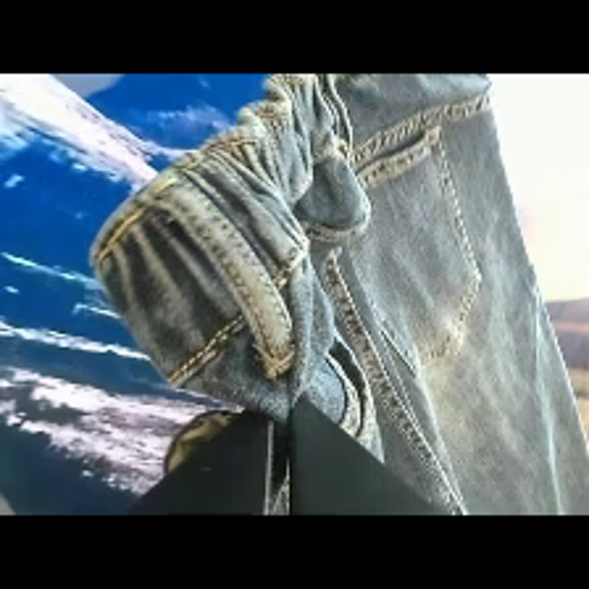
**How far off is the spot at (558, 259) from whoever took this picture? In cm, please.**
63.5 centimetres

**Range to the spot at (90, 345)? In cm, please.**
29.2 centimetres

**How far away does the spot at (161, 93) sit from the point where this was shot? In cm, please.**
30.7 centimetres

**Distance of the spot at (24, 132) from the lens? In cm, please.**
26.4 centimetres

